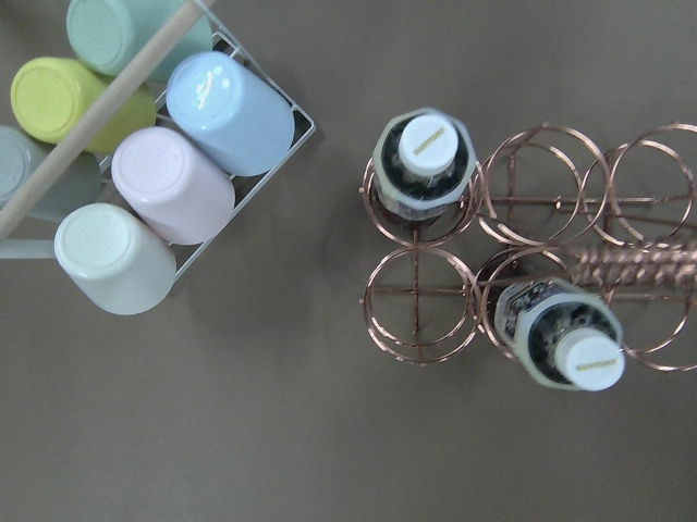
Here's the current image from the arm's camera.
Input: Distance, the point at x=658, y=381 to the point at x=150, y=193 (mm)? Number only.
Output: 504
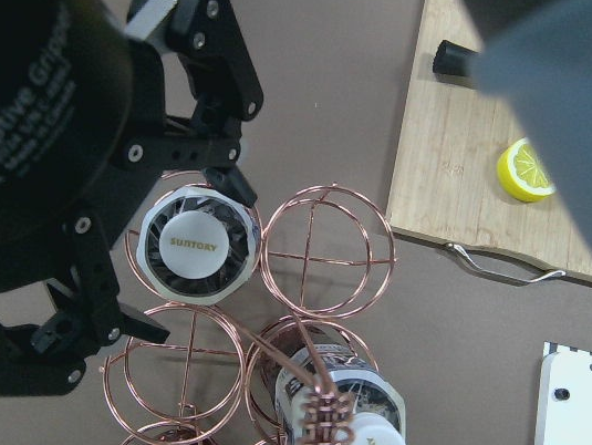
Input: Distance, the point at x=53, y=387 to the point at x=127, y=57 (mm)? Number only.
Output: 112
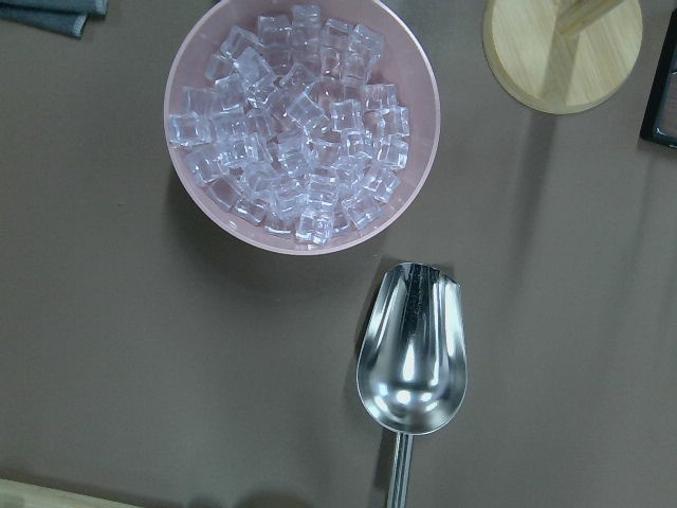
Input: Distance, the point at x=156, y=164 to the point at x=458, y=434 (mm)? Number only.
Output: 380
